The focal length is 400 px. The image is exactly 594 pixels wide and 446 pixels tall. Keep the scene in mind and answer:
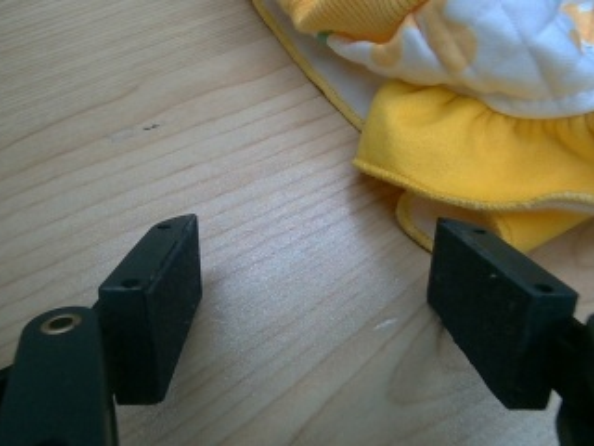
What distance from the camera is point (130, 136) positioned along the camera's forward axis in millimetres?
130

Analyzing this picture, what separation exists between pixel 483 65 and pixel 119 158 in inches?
4.17

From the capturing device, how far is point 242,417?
92mm

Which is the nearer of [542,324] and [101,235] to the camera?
[542,324]

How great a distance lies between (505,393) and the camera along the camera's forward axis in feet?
0.232

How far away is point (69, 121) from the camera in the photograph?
132 millimetres

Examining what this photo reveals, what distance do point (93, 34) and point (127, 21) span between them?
1.4 cm

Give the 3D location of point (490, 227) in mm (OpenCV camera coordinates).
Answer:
(51, 1, 109)

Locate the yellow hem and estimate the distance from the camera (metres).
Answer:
[522, 151], 0.107 metres

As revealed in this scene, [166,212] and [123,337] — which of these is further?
[166,212]

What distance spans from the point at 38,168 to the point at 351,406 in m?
0.115

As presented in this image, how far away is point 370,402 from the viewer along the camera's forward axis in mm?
96

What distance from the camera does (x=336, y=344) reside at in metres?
0.101

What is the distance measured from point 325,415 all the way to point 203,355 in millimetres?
32

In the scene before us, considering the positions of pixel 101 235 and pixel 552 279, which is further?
pixel 101 235

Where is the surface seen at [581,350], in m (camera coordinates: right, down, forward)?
(0.043, 0.019, 0.062)

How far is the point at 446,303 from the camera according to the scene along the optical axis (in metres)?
0.090

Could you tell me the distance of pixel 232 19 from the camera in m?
0.162
